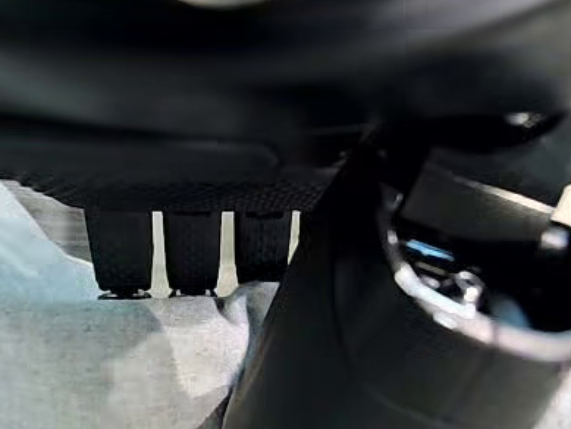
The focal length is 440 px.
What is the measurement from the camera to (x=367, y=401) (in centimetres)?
6.4

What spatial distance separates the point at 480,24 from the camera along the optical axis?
55 millimetres

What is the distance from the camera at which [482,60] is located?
0.058 metres

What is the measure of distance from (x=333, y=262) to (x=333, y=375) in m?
0.017

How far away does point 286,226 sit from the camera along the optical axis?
0.112 meters

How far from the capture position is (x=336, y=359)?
66 mm

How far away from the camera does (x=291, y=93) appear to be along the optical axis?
5.9 cm

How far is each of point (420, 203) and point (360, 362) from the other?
0.024 m

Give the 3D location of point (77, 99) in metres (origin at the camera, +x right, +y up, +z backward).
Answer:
(-0.025, 0.014, -0.053)

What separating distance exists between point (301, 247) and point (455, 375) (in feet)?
0.095

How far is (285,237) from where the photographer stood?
0.113 metres

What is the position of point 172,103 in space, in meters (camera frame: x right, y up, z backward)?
(-0.014, 0.014, -0.056)

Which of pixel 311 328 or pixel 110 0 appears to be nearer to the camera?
pixel 110 0

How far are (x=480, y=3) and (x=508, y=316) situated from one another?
37 mm

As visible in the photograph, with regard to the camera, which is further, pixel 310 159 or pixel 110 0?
pixel 310 159

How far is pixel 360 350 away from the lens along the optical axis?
0.207 ft

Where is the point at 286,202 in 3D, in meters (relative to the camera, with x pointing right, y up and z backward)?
(0.000, 0.002, -0.089)

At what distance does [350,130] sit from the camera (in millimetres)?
65

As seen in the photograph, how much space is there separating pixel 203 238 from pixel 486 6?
7.5 cm

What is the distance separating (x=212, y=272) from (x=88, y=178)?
0.160 feet
